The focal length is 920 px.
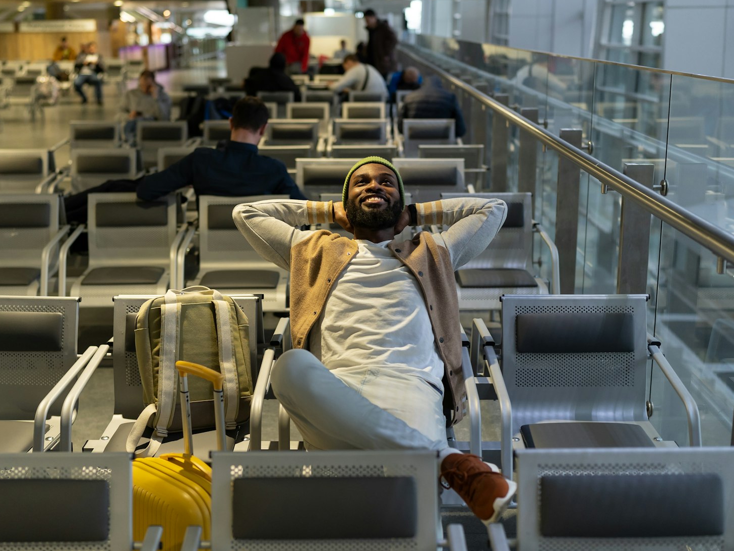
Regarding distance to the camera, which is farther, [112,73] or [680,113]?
[112,73]

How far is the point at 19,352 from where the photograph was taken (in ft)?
10.4

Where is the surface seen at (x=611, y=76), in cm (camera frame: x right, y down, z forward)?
(138, -112, 517)

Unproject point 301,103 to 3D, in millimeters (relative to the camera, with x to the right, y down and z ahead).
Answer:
(-714, -1884, 10055)

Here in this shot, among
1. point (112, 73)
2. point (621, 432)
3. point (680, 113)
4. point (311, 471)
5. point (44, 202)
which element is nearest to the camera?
point (311, 471)

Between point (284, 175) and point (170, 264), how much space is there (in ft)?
2.53

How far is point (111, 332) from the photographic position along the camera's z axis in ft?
17.7

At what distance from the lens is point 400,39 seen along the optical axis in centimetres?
2727

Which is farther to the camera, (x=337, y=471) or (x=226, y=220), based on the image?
(x=226, y=220)

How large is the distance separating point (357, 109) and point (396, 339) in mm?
6311

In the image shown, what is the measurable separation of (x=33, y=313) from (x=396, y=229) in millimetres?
1270

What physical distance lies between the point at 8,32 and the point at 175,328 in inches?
1413

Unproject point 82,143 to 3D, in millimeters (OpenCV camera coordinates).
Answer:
(-2442, -1131, 7900)

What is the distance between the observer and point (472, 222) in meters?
3.11

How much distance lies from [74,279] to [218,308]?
3104 mm

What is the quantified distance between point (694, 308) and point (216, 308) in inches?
89.2

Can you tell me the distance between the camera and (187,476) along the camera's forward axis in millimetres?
2309

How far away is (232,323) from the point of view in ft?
9.62

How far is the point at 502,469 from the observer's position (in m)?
2.79

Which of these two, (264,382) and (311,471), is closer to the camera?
(311,471)

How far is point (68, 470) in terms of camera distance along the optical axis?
75.5 inches

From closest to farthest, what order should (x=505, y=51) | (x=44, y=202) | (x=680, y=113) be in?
1. (x=680, y=113)
2. (x=44, y=202)
3. (x=505, y=51)

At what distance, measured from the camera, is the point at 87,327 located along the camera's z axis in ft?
17.3
